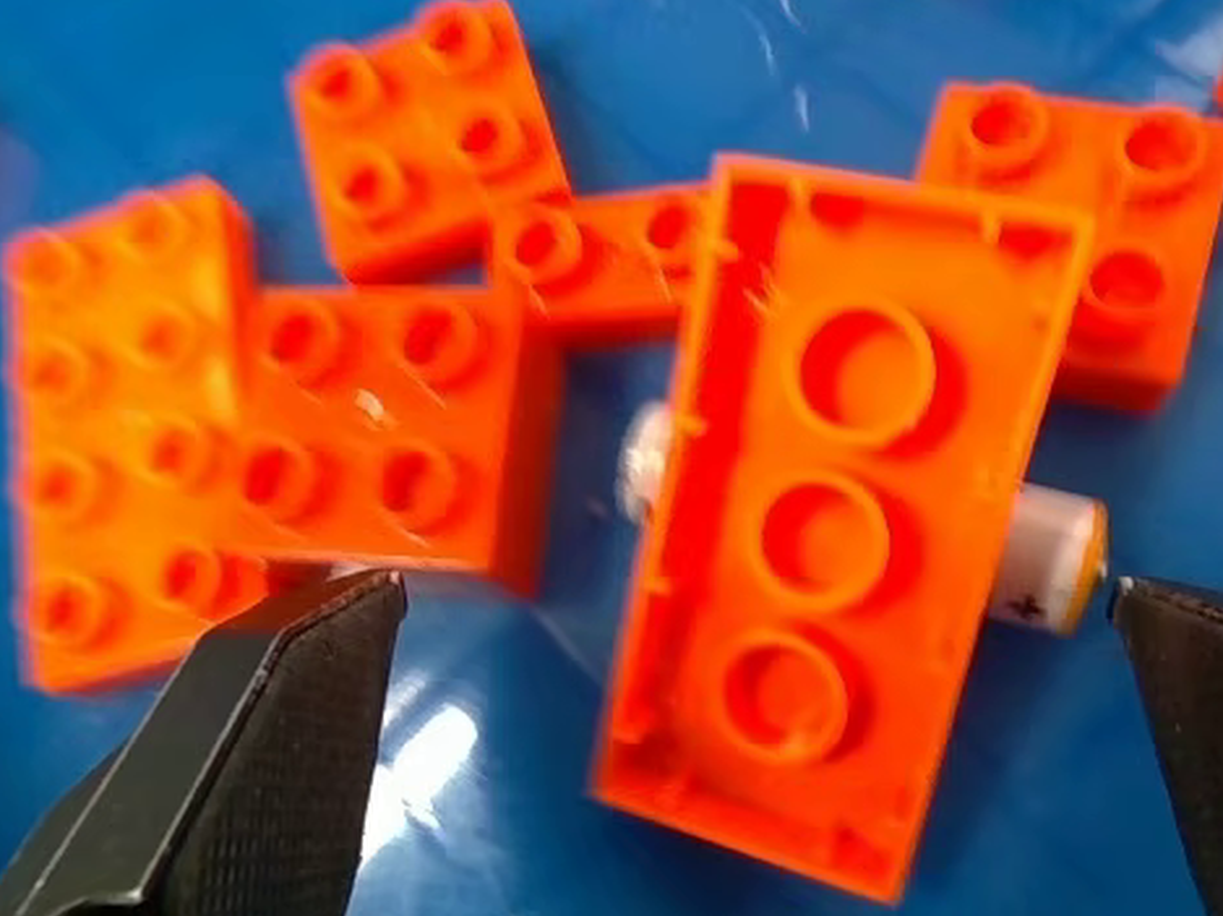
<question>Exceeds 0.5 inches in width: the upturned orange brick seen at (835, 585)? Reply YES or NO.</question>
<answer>YES</answer>
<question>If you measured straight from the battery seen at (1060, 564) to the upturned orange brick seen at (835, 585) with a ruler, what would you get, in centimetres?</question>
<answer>2.4 centimetres</answer>
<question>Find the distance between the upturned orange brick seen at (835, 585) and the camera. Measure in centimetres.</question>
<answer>9.7 centimetres</answer>
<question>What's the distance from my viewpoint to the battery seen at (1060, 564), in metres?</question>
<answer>0.103 metres</answer>
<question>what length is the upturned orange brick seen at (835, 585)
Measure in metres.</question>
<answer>0.066 metres</answer>
